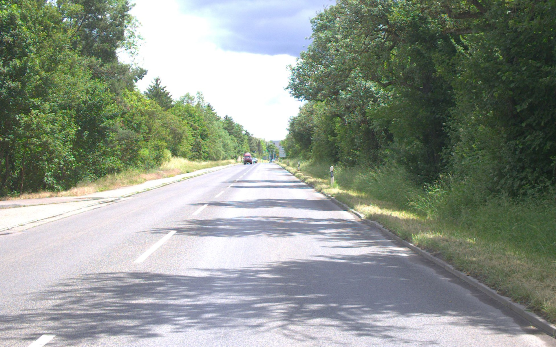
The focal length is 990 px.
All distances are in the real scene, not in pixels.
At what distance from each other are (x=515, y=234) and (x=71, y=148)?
3080 centimetres

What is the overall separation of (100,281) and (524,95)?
11434mm

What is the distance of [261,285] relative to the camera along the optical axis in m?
11.7

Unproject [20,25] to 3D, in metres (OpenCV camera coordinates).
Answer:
(-10.89, -6.10, 42.23)

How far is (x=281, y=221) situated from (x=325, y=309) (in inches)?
546

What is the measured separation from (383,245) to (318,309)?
24.8 feet

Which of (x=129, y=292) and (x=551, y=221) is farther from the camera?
(x=551, y=221)

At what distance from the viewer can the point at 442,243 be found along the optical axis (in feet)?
50.3

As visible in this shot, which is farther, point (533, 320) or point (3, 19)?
point (3, 19)

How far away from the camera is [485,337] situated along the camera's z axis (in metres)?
8.40

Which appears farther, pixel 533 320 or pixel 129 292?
pixel 129 292

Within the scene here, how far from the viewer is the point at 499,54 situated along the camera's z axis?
2027 cm

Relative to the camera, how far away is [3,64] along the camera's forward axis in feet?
136

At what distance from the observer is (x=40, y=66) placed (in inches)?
1655

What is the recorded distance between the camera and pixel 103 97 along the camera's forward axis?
5155 cm

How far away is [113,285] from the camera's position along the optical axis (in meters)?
11.8

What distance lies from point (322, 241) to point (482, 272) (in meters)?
6.38

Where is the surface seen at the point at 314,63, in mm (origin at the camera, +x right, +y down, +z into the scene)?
(2071, -5636, 52836)

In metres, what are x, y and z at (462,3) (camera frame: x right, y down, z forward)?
(4.22, -3.75, 22.41)

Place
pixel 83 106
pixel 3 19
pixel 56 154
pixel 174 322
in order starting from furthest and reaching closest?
pixel 83 106, pixel 56 154, pixel 3 19, pixel 174 322

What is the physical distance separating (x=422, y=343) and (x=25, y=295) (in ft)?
16.6

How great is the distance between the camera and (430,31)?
29338mm

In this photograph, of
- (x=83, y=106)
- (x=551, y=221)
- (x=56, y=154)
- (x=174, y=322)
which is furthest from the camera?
(x=83, y=106)
